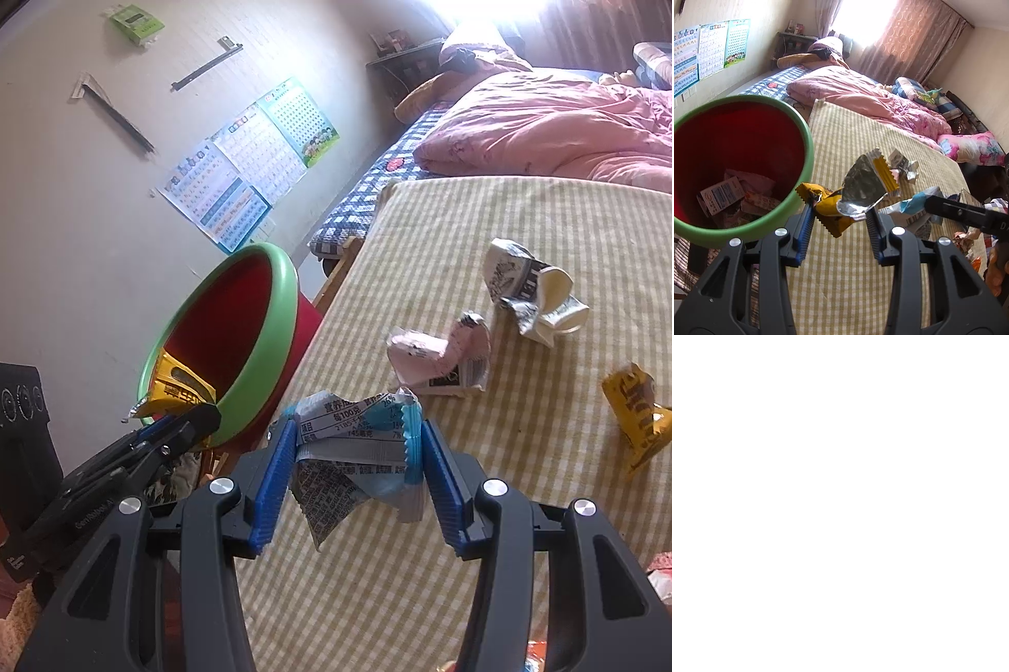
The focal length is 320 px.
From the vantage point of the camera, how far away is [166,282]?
139.5cm

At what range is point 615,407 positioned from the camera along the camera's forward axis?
11.9 centimetres

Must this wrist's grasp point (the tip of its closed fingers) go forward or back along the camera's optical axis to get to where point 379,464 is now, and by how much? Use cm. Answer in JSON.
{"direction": "back", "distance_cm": 2.1}

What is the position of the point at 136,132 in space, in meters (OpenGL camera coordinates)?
(-0.952, 0.962, -1.045)

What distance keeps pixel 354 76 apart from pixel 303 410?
2.664 metres

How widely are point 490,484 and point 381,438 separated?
1.83 inches

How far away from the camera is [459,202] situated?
0.289 m

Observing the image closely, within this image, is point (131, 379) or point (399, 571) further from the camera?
point (131, 379)

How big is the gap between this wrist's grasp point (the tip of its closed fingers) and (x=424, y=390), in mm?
89

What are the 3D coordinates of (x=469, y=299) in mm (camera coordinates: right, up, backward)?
(102, 29, -228)

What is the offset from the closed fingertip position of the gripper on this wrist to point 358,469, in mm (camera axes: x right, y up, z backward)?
(-1, -6, 19)

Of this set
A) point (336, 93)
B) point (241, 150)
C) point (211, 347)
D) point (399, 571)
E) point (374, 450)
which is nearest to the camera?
point (374, 450)

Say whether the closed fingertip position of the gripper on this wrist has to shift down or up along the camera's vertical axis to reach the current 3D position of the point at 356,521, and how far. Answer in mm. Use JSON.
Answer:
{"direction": "down", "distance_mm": 80}

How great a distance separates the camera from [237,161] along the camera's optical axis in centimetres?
148.9

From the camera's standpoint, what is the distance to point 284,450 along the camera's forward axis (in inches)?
3.92

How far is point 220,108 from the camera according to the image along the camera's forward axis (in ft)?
4.302

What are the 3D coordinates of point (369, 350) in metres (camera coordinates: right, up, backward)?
(0.027, -0.012, -0.252)

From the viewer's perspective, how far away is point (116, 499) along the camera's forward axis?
0.325 feet

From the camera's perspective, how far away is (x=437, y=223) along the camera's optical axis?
0.289 meters

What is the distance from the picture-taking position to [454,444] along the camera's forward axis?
0.179 metres

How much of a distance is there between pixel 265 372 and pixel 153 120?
1.612 metres

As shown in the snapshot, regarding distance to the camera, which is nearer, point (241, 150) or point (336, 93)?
point (241, 150)

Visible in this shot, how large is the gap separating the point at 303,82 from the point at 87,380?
84.09 inches

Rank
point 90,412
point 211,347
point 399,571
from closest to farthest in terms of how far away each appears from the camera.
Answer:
point 399,571 → point 211,347 → point 90,412

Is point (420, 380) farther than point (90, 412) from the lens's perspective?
No

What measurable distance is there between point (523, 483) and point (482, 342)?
89 millimetres

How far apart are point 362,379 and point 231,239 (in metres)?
1.573
